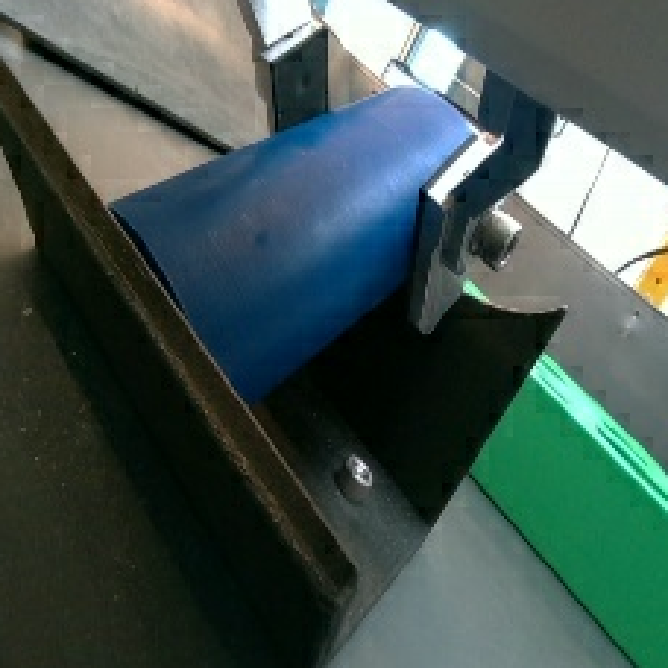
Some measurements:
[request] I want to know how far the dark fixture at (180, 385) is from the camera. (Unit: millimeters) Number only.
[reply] 72
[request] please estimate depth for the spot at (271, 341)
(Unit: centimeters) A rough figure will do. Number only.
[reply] 10
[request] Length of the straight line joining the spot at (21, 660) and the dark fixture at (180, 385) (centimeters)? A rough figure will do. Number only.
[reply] 4
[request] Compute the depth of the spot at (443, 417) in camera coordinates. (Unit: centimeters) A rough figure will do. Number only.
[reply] 15
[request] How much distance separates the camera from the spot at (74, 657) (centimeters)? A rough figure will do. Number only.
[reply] 7
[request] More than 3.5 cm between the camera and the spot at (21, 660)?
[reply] Yep.
